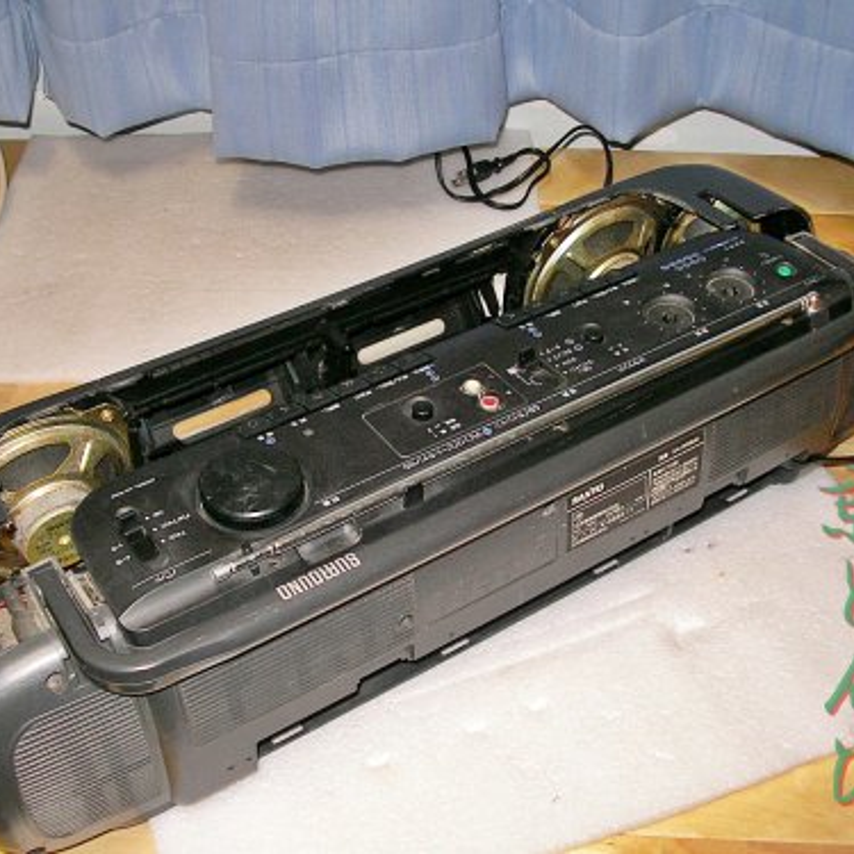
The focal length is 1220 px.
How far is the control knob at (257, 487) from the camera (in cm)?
59.7
